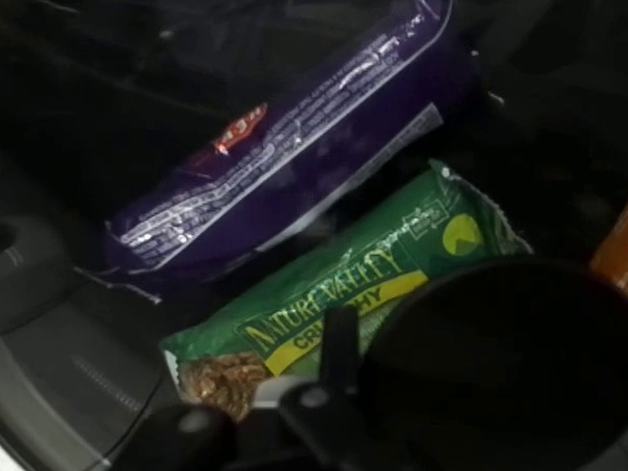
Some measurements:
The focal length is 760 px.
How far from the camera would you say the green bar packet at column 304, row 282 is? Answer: The camera is 25.6 cm from the green bar packet at column 304, row 282.
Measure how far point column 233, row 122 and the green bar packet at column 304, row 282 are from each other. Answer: Roughly 5.7 cm.
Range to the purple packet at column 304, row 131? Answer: Estimated at 22.4 cm.
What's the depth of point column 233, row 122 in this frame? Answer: It's 25.2 cm away.
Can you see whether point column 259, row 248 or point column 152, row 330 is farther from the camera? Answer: I think point column 152, row 330.
